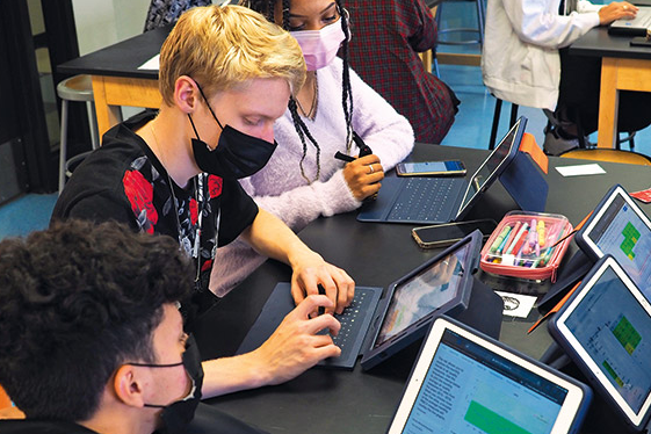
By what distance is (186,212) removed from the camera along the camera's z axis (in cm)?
202

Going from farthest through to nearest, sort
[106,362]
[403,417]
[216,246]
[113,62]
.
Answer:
1. [113,62]
2. [216,246]
3. [403,417]
4. [106,362]

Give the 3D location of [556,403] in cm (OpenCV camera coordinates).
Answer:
(32, 26, 125)

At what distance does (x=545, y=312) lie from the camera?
6.11 ft

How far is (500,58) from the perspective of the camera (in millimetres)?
4138

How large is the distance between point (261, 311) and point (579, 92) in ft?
7.88

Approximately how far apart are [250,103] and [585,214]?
3.05ft

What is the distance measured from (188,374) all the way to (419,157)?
5.73 feet

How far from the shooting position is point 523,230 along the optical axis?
2.11 metres

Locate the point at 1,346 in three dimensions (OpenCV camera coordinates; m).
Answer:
(-0.35, 0.14, 1.00)

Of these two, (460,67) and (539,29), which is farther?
(460,67)

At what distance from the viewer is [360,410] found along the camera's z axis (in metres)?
1.56

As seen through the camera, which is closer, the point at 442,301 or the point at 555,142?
the point at 442,301

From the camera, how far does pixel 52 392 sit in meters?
1.01

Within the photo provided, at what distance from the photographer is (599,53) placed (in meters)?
3.56

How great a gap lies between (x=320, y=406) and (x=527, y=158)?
970 mm

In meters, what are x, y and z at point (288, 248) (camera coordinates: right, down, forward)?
(-0.08, 0.07, 2.08)

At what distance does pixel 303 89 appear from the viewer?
2.58 meters

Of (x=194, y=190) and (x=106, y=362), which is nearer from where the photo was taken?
(x=106, y=362)

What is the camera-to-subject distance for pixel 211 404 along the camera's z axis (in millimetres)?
1609

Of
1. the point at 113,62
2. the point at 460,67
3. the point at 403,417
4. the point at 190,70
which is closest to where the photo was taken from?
the point at 403,417

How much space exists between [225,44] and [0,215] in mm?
3007

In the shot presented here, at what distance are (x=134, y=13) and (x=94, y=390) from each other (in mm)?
4809
